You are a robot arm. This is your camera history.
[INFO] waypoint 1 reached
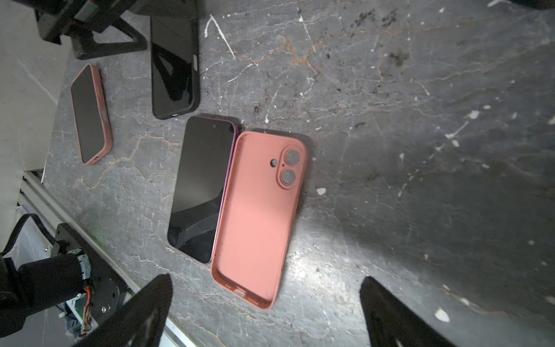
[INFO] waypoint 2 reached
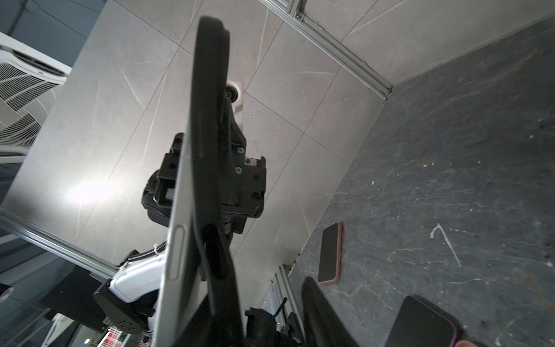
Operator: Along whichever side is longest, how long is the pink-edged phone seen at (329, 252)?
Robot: close to 15cm
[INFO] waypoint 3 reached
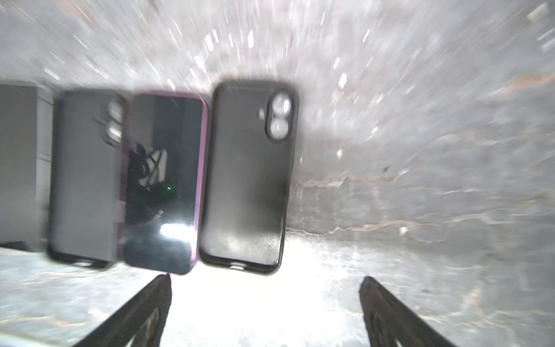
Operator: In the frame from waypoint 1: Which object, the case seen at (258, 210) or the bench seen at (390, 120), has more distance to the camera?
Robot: The case is more distant.
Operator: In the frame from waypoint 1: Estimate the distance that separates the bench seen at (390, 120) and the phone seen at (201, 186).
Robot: Around 19cm.
